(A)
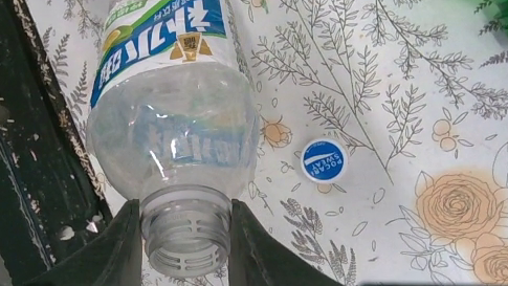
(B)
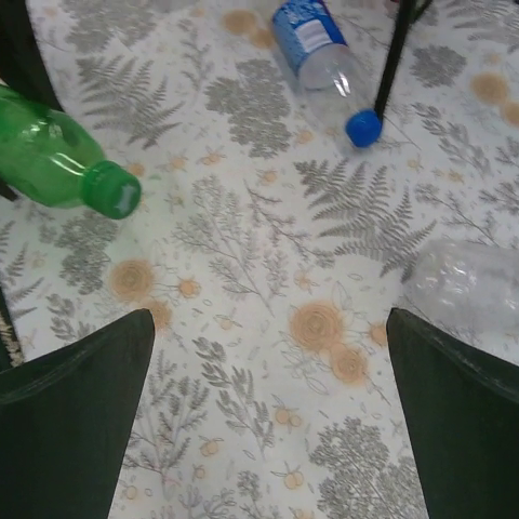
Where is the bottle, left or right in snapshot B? Left.
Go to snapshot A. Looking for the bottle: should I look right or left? Left.
